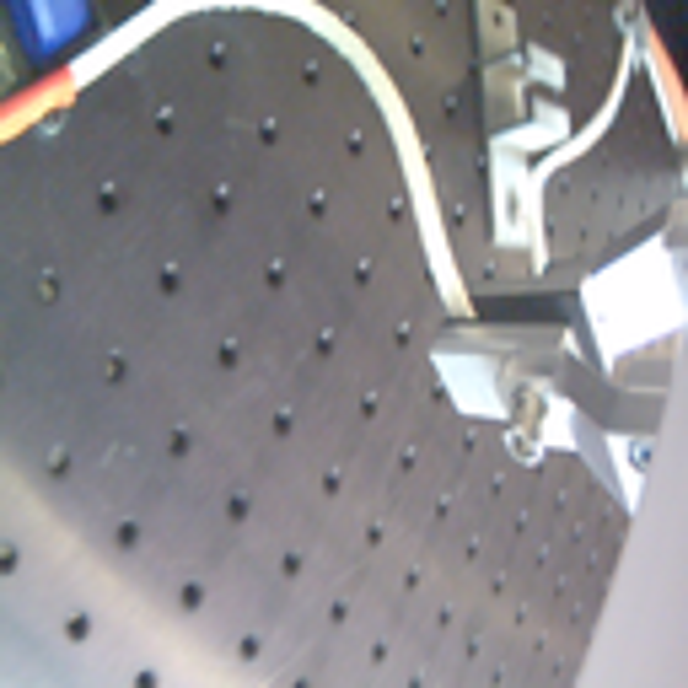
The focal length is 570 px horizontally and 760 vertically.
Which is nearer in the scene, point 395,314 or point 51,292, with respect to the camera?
point 51,292

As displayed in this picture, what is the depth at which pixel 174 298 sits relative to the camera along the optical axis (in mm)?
156

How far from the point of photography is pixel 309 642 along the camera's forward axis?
0.589 ft

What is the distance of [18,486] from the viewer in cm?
12.9

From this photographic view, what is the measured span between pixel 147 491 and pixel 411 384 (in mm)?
100

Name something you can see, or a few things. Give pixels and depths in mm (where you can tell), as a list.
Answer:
- cable (405, 147)
- grey clip (518, 94): 253 mm

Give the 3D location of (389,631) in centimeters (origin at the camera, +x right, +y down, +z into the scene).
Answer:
(1.8, 7.8, 20.0)

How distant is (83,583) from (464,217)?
0.571ft

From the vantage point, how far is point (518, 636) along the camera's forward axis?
0.247 metres

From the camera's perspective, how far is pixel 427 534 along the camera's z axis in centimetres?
21.2

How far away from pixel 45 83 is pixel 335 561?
140 mm

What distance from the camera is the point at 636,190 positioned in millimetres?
336

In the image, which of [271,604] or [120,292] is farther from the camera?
[271,604]

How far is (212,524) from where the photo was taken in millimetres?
161

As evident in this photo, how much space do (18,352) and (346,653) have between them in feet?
0.422

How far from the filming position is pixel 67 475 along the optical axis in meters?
0.136

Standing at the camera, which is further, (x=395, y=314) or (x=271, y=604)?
(x=395, y=314)

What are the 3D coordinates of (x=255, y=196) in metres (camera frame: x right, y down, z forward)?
(-0.026, -0.035, 0.172)
